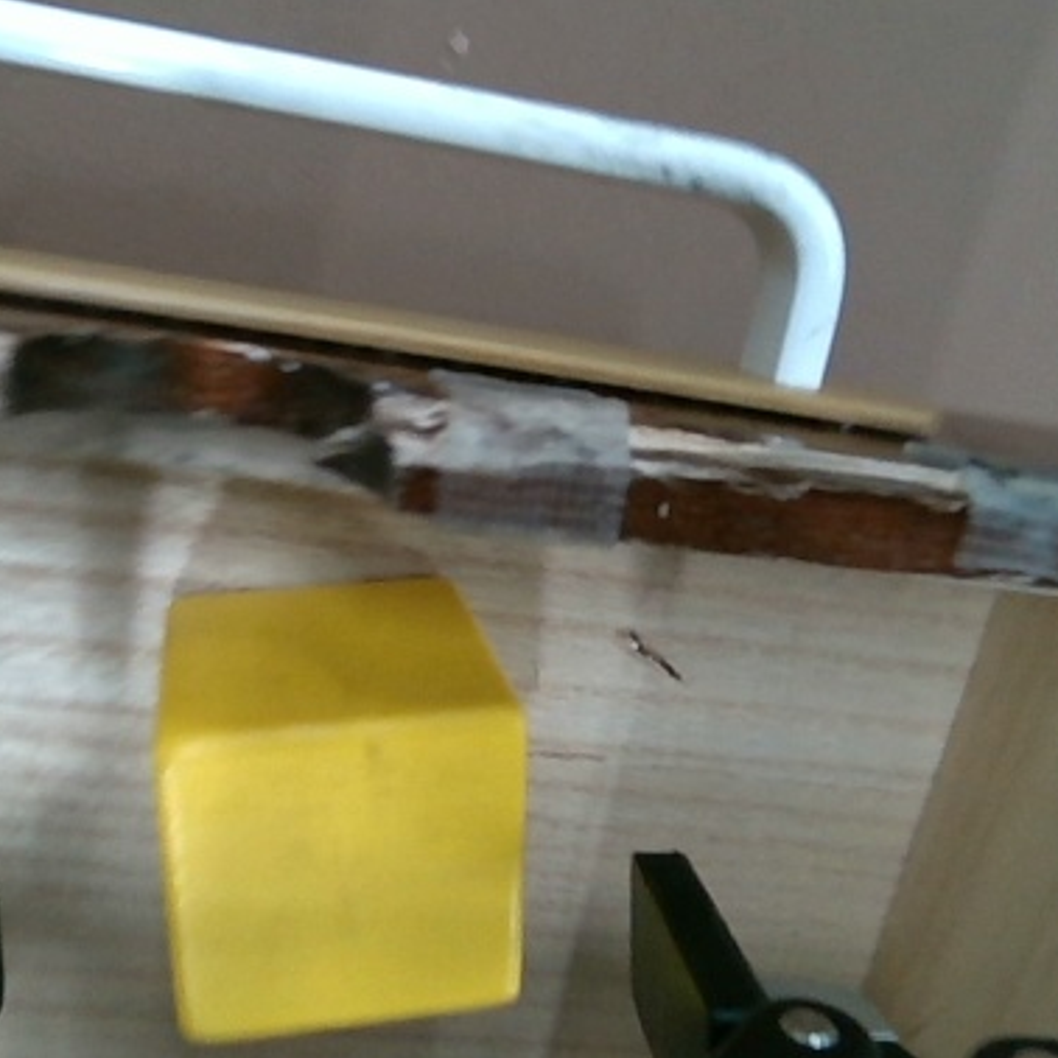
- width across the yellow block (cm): 5
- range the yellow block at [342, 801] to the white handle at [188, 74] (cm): 9
